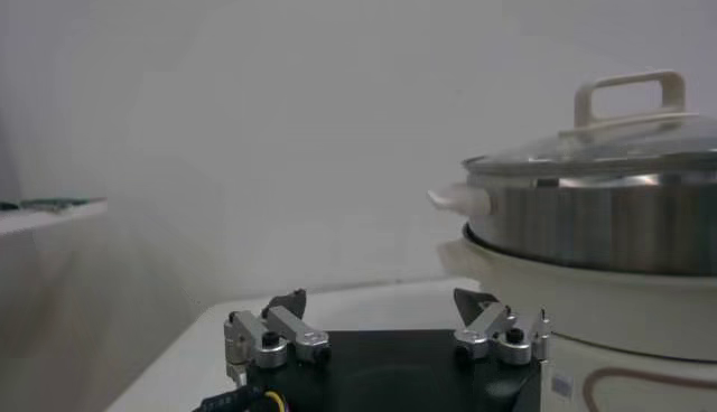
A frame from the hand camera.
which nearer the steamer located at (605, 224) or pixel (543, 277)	steamer located at (605, 224)
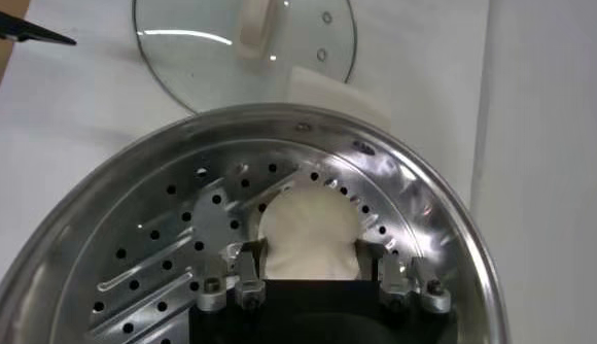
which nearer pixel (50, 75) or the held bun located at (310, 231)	held bun located at (310, 231)
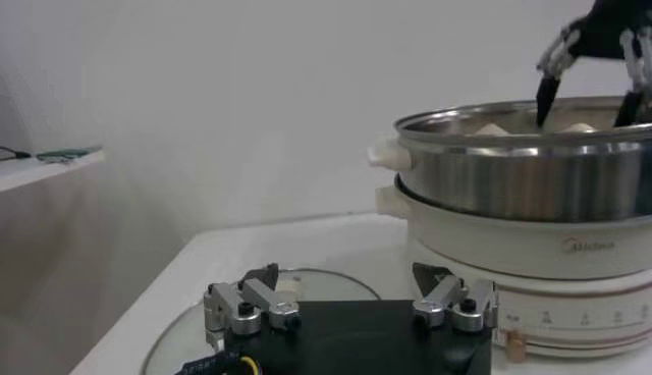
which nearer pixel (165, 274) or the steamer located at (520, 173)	steamer located at (520, 173)
